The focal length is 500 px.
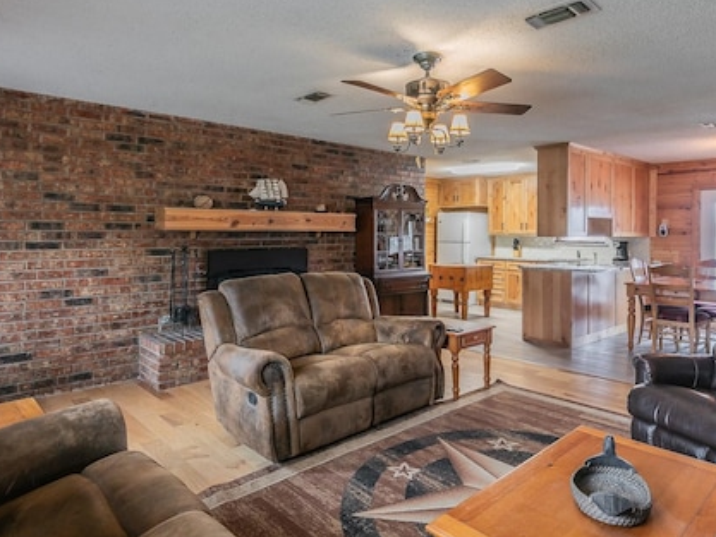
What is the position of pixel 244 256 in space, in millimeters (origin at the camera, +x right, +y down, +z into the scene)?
(-1120, -133, 5068)

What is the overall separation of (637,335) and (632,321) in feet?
2.38

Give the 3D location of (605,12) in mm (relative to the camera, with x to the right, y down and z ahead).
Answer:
(1129, -1167, 2131)

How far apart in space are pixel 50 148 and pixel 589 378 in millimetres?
4836

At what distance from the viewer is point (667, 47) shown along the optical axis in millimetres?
2520

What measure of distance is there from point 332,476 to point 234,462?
23.7 inches

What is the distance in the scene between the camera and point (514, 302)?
8.25m

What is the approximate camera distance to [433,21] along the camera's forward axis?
7.50 feet

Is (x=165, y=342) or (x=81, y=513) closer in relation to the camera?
(x=81, y=513)

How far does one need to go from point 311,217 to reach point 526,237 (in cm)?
449

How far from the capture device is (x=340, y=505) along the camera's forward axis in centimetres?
247

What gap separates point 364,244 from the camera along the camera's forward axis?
591cm

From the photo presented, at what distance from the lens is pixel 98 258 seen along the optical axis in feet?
14.1

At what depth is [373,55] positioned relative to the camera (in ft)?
9.06

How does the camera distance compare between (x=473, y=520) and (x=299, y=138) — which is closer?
(x=473, y=520)

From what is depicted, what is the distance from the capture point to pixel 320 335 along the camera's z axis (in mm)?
3648

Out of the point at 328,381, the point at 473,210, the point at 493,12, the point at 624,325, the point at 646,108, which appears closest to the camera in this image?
the point at 493,12

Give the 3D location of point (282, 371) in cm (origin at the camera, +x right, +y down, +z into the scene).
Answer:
(-42, 57, 289)

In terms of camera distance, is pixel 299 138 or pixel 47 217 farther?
pixel 299 138

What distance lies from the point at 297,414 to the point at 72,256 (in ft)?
8.21

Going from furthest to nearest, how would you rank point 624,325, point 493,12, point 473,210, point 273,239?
point 473,210 > point 624,325 > point 273,239 > point 493,12

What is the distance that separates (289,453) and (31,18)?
259cm

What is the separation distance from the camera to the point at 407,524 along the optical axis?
230 cm
